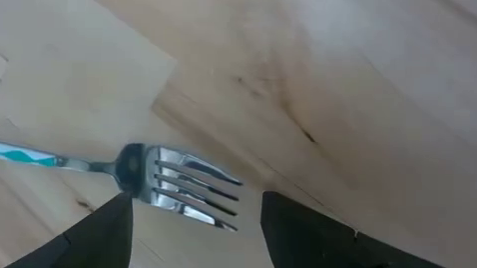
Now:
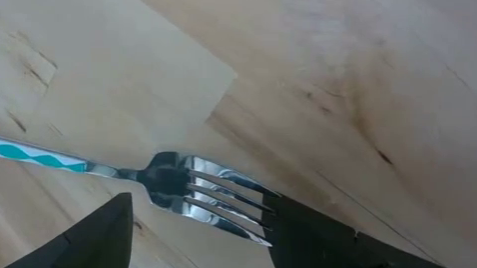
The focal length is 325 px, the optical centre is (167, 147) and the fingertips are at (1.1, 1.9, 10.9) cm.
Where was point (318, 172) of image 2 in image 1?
[253, 153]
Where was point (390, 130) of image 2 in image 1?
[313, 110]
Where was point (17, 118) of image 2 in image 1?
out of view
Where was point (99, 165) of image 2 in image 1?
[71, 159]
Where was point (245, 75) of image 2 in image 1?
[184, 63]
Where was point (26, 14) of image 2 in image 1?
out of view
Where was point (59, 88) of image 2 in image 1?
[12, 82]
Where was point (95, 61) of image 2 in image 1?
[45, 54]
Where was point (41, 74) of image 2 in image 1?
out of view
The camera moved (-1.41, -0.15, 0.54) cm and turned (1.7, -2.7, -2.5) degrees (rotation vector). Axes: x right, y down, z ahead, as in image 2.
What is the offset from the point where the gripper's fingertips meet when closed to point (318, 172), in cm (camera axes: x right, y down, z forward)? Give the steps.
In image 1: (253, 153)
Lens distortion: small
With the camera's turn undone = (253, 153) rotated by (-1.7, 2.7, 2.5) degrees = (269, 167)
Parallax in x = 269 - 318 = -49 px
Pixels from centre = 269 - 167 = 102 px
Depth = (focal length * move right - pixels from centre * move ahead) / parallax = (325 * (-1.41) - 102 * 0.54) / (-49) = (-458.25 - 55.08) / (-49) = -513.33 / (-49) = 10.5 cm
Right of the camera = (x - centre x) * depth / focal length = (318 - 167) * 10.5 / 325 = 4.9 cm
Down from the camera = (y - centre y) * depth / focal length = (172 - 147) * 10.5 / 325 = 0.8 cm
From the fingertips = (right, down, depth) - fingertips = (4.9, 0.8, 10.5) - (1.1, 1.9, 10.9) = (3.8, -1.1, -0.4) cm
If I closed now, would that point be between the fingertips? maybe
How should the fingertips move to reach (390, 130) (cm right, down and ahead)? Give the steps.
In image 1: (313, 110)
Lens distortion: small
With the camera's turn undone = (313, 110) rotated by (-1.7, 2.7, 2.5) degrees = (333, 126)
Parallax in x = 333 - 390 = -57 px
Pixels from centre = 333 - 167 = 166 px
Depth = (focal length * move right - pixels from centre * move ahead) / parallax = (325 * (-1.41) - 166 * 0.54) / (-57) = (-458.25 - 89.64) / (-57) = -547.89 / (-57) = 9.6 cm
Right of the camera = (x - centre x) * depth / focal length = (390 - 167) * 9.6 / 325 = 6.6 cm
Down from the camera = (y - centre y) * depth / focal length = (130 - 147) * 9.6 / 325 = -0.5 cm
From the fingertips = (right, down, depth) - fingertips = (6.6, -0.5, 9.6) - (1.1, 1.9, 10.9) = (5.5, -2.4, -1.3) cm
If I closed now, would that point be between the fingertips? no
